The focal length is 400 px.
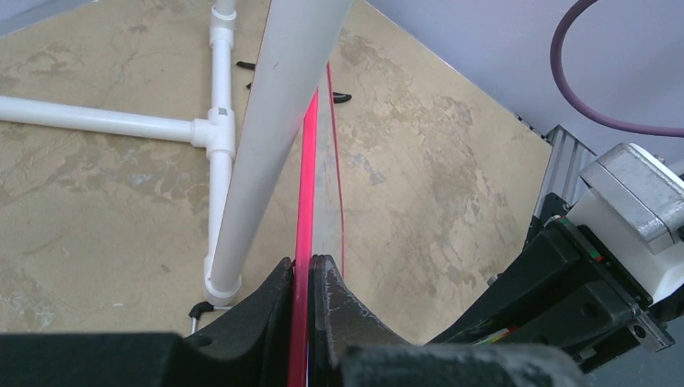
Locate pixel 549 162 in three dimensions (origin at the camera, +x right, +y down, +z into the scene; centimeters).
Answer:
(38.8, -5.9, 75.0)

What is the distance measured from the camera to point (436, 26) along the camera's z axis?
0.802 metres

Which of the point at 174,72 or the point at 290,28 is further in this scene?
the point at 174,72

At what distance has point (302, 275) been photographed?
0.129m

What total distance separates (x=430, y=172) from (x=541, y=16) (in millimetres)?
359

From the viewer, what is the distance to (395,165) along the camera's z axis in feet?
1.944

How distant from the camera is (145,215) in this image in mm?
415

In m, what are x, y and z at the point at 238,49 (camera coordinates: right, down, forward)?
(-0.155, -0.215, 0.584)

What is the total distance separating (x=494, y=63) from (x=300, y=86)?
0.737 meters

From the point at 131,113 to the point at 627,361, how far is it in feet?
2.465

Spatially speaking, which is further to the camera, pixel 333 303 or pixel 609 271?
pixel 609 271

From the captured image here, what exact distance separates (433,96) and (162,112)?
45.4 cm

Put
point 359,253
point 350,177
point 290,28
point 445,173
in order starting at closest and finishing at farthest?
point 290,28 < point 359,253 < point 350,177 < point 445,173

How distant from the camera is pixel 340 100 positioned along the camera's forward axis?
609 mm

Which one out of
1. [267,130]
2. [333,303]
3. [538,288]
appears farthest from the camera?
[538,288]

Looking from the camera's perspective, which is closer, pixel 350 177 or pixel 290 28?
pixel 290 28

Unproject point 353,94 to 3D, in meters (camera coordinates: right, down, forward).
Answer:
(0.017, -0.158, 0.634)

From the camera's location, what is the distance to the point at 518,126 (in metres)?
0.769

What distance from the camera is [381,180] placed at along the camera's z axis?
1.859 ft

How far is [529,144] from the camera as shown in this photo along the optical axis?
0.754m

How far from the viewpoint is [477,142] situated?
69.6 cm

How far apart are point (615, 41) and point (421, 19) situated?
34.0cm

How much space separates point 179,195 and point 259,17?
35.1 centimetres
